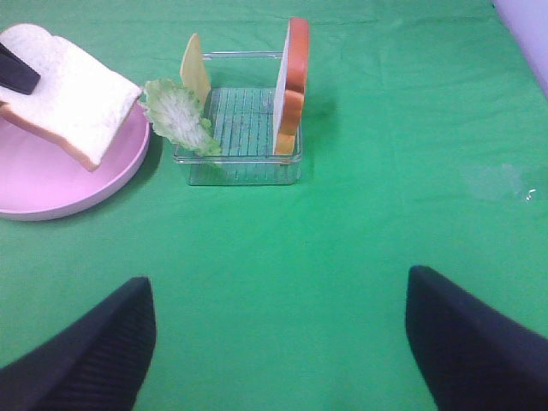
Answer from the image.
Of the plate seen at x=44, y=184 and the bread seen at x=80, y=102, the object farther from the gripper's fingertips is the plate.
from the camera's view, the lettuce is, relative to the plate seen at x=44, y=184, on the right.
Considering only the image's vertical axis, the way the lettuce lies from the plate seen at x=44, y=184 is up.
